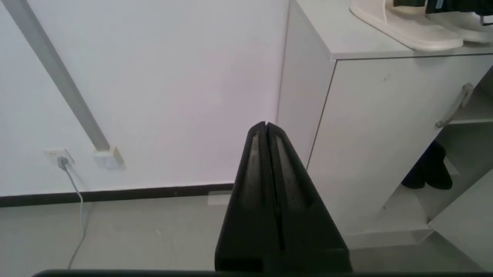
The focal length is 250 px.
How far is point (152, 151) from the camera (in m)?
0.847
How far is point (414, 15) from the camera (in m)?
0.381
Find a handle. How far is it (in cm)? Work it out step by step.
Location: (467, 88)
Endpoints: (441, 127), (472, 84)
Size in the image = sqrt((472 - 441)^2 + (127 - 84)^2) = 53 px
True size ≈ 8.5 cm
Depth = focal length * true size / size in the image = 250 * 8.5 / 53 = 40.1 cm
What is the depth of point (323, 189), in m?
0.567
